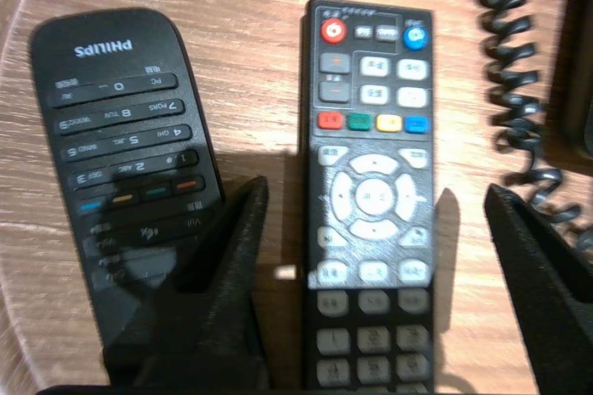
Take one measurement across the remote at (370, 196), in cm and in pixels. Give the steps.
Physical size ≈ 4.3 cm
Opposite edges: (306, 197), (432, 196)
Size in the image = √((432 − 306)² + (197 − 196)²) = 126 px
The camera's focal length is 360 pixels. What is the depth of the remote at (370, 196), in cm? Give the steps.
Distance = focal length × physical size / size in the image = 360 × 4.3 / 126 = 12.3 cm
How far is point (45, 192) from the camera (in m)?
0.125
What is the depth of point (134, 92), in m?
0.113
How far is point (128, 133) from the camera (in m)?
0.112
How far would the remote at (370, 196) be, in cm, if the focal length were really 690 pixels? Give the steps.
Distance = focal length × physical size / size in the image = 690 × 4.3 / 126 = 23.5 cm
